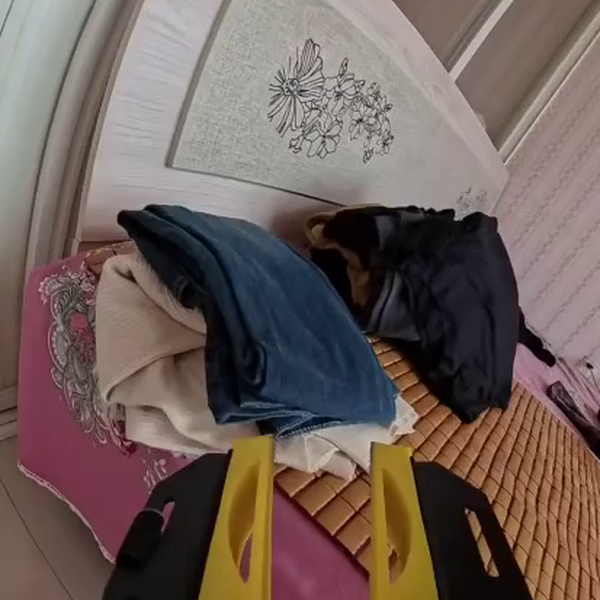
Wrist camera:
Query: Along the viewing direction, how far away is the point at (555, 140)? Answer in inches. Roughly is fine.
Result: approx. 75in
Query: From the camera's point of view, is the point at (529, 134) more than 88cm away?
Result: yes
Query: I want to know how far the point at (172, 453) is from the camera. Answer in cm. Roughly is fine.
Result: approx. 37cm
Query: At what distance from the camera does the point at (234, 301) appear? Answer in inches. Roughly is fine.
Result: approx. 13in
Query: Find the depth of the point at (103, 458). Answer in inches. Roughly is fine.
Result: approx. 18in
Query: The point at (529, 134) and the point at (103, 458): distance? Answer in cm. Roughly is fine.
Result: approx. 237cm
